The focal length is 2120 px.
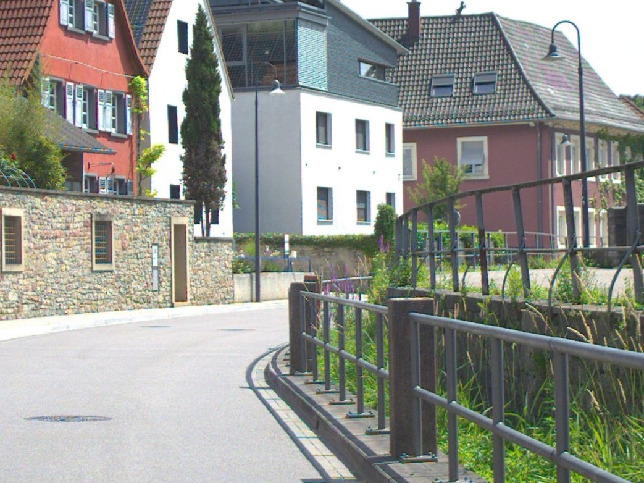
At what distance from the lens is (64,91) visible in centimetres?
5019

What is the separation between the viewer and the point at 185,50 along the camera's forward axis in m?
64.6

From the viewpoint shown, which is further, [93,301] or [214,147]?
[214,147]

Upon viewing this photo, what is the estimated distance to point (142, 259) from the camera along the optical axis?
177 feet

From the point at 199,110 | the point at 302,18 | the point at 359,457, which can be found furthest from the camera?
the point at 302,18

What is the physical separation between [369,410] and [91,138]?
34240mm

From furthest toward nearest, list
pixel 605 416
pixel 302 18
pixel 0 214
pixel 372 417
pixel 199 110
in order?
1. pixel 302 18
2. pixel 199 110
3. pixel 0 214
4. pixel 372 417
5. pixel 605 416

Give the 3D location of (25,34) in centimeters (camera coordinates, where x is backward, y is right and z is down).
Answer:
(-5546, -781, -540)

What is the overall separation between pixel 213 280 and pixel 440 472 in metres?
44.7

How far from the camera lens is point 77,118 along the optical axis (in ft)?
165

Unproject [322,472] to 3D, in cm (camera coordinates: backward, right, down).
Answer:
(-1540, 0, 167)

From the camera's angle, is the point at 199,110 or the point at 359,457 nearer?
the point at 359,457

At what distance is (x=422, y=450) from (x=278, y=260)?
50217 millimetres

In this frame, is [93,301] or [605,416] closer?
[605,416]

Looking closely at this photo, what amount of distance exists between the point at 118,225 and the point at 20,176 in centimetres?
431

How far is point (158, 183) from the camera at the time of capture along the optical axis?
6300 centimetres

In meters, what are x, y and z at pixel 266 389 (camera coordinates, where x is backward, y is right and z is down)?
(-25.22, -0.66, 1.75)

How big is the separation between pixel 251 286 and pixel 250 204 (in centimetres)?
895

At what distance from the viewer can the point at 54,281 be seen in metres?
48.3

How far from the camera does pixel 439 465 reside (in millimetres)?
14369

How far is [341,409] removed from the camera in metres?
19.6

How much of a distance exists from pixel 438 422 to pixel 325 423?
18.5 ft

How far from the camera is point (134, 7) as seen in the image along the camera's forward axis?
60.6 metres
